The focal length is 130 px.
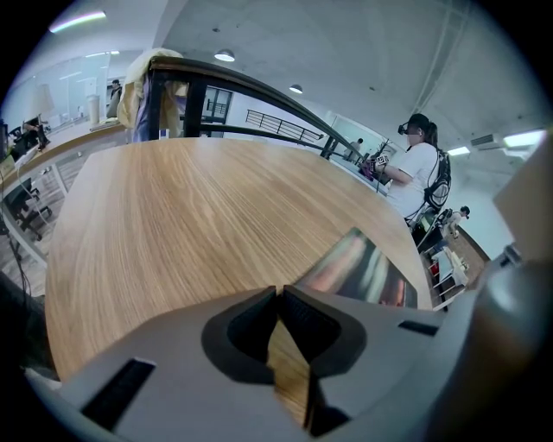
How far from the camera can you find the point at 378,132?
359.6 centimetres

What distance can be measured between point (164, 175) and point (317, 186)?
0.352 m

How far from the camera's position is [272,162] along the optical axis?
1.207 ft

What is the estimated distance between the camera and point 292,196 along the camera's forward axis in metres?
0.252

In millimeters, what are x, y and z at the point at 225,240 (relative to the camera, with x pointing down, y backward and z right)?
(20, -131, -54)

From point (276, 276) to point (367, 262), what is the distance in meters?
0.159

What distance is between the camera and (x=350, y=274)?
0.152 meters

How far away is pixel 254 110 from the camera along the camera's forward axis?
15.758ft

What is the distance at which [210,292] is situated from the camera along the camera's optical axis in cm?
9.1

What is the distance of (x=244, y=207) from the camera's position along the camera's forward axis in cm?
17.9

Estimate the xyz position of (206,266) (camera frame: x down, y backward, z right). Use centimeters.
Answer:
(4.0, -10.4, -6.3)

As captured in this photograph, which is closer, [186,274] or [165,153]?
[186,274]

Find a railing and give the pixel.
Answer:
[225,86]

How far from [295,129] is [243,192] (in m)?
6.644

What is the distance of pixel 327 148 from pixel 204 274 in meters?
1.654

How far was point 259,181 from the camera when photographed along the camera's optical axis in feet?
0.826

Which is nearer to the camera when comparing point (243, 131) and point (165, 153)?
point (165, 153)
